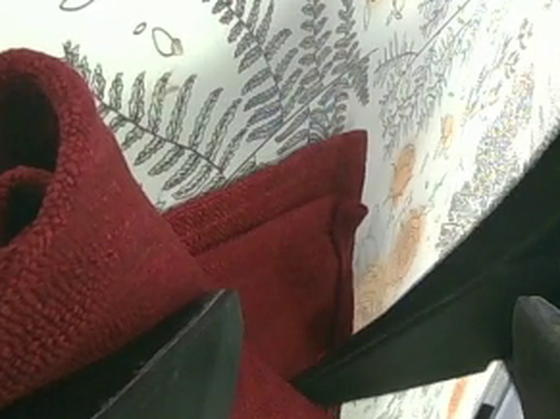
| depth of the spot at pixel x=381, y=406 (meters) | 0.32 |
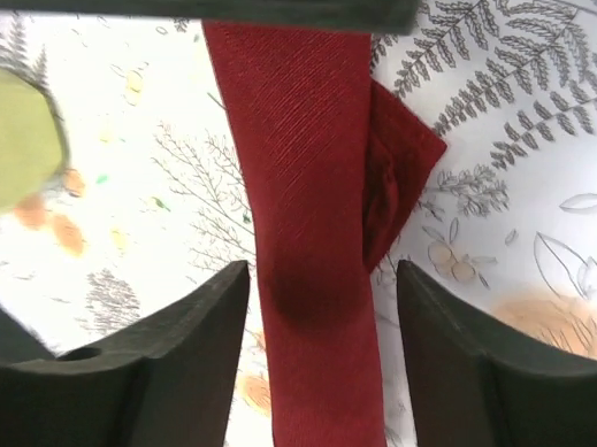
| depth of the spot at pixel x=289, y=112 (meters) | 0.14 |
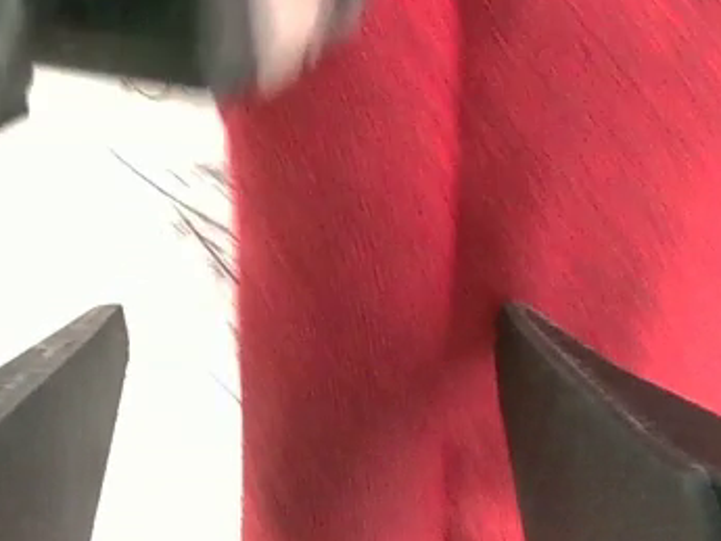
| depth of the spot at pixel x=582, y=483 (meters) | 0.10 |
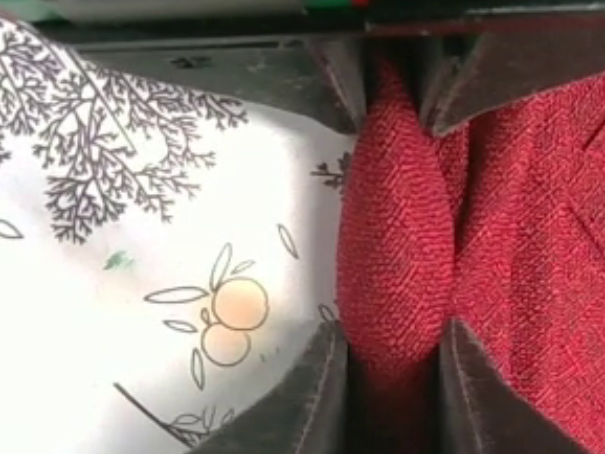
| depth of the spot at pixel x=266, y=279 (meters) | 0.15 |
